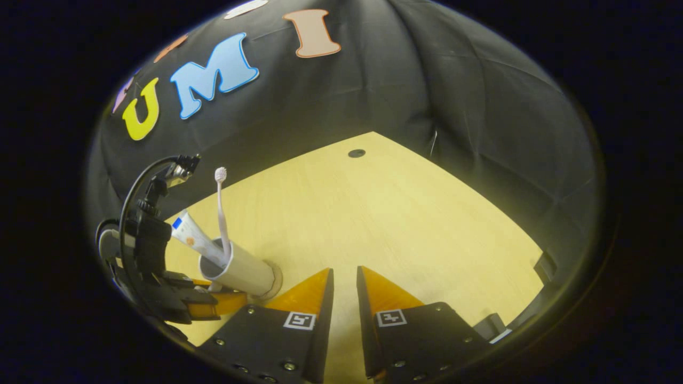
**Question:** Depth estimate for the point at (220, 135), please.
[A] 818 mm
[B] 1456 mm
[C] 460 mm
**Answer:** [C]

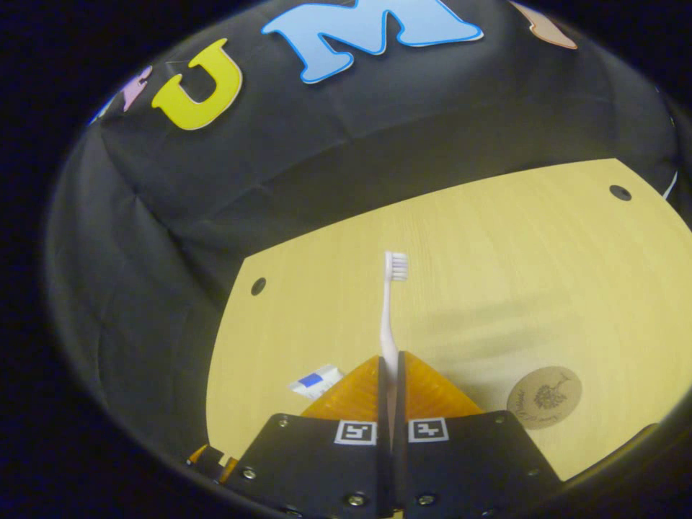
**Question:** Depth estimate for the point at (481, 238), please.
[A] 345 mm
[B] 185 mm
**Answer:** [A]

